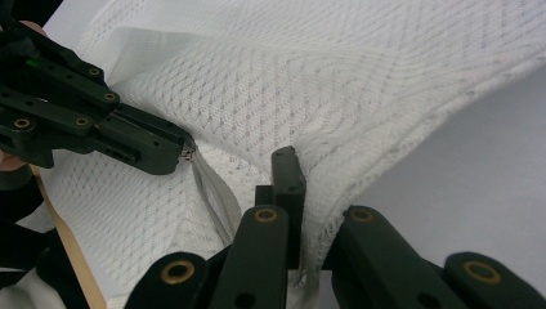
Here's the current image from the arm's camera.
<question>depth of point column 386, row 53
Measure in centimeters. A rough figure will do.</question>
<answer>14 cm</answer>
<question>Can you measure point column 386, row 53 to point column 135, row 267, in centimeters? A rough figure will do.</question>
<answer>18 cm</answer>
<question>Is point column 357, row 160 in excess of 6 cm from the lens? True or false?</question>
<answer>true</answer>
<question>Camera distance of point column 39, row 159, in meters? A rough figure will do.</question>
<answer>0.14 m</answer>
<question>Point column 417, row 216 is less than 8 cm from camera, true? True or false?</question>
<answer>false</answer>
